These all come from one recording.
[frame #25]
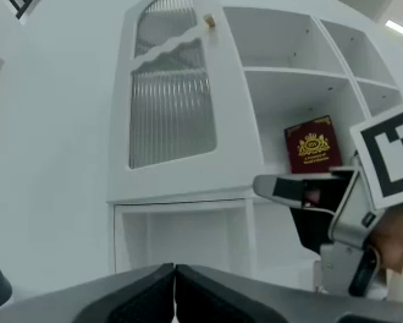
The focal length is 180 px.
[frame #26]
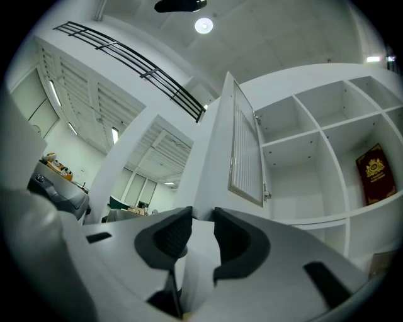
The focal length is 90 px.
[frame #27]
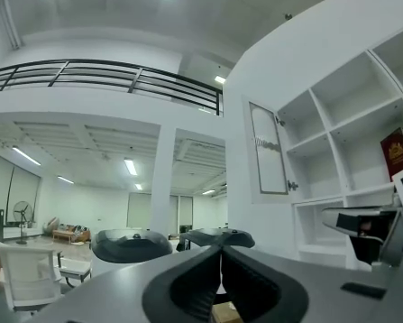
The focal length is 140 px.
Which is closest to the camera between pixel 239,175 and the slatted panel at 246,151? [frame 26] pixel 239,175
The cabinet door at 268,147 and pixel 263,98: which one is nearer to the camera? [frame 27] the cabinet door at 268,147
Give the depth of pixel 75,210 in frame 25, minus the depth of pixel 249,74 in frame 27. -117.7 cm
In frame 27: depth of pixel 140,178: roughly 475.6 cm
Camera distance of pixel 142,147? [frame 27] roughly 290.6 cm
